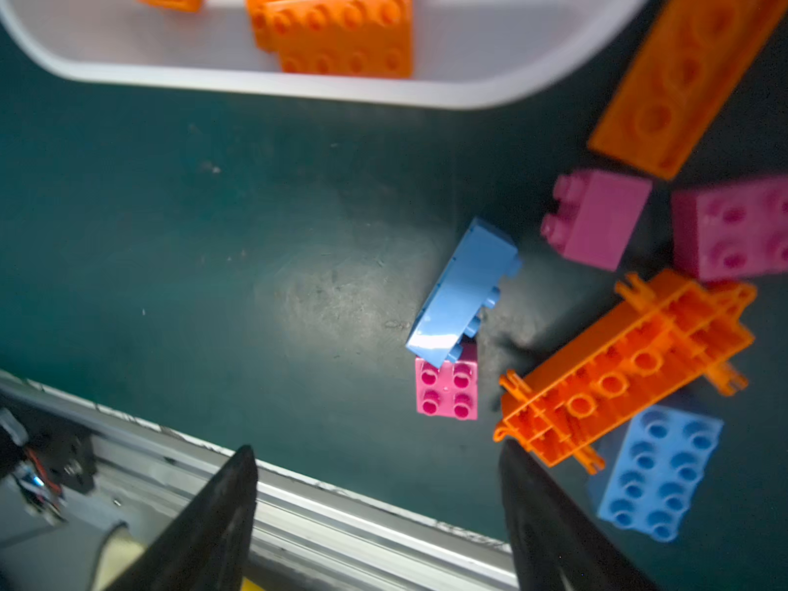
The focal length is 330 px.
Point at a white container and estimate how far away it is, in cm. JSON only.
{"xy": [494, 31], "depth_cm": 14.4}
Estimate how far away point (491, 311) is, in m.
0.175
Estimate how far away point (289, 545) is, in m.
0.263
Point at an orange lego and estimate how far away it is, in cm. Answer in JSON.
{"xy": [669, 337], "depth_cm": 13.8}
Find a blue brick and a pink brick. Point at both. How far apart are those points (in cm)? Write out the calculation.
Blue brick: pixel (484, 259), depth ~ 14.0 cm
Pink brick: pixel (744, 222), depth ~ 12.2 cm
Offset across the image ~ 9.1 cm
Depth offset = 14.0 - 12.2 = 1.8 cm
Distance = sqrt(offset across the image**2 + depth offset**2) = sqrt(9.1**2 + 1.8**2) = 9.3 cm
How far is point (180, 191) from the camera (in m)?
0.211
